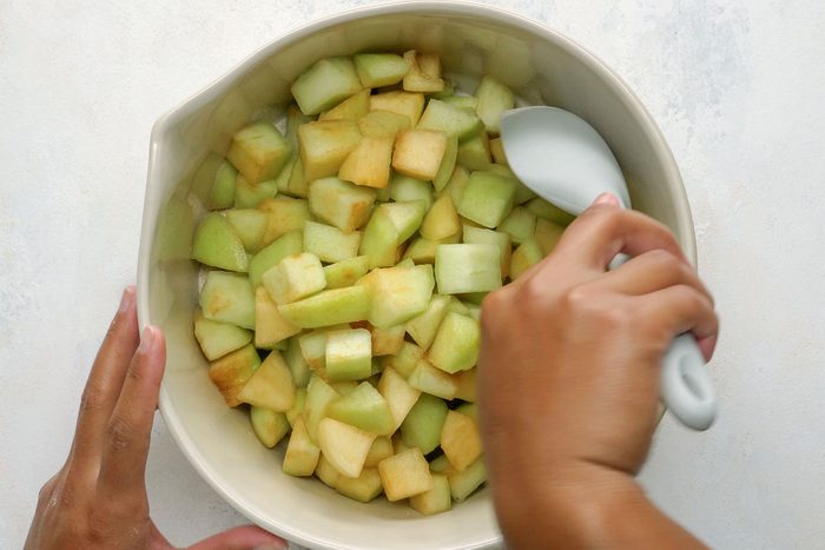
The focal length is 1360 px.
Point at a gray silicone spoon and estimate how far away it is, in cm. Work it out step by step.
Position in the image: (574, 187)
Endpoints: (529, 107), (711, 423)
Apparent size = sqrt((711 - 529)^2 + (423 - 107)^2) = 365 px
Physical size: about 17.0 cm
Depth = focal length * physical size / apparent size = 1360 * 17.0 / 365 = 63.3 cm
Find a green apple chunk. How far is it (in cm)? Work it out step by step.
Position in the image: (329, 307)
Endpoints: (282, 315), (370, 300)
Apparent size = sqrt((370 - 282)^2 + (315 - 300)^2) = 89 px
Physical size: about 4.2 cm
Depth = focal length * physical size / apparent size = 1360 * 4.2 / 89 = 64.2 cm
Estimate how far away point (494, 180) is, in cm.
66.0
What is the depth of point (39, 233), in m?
0.699
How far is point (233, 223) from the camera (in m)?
0.669
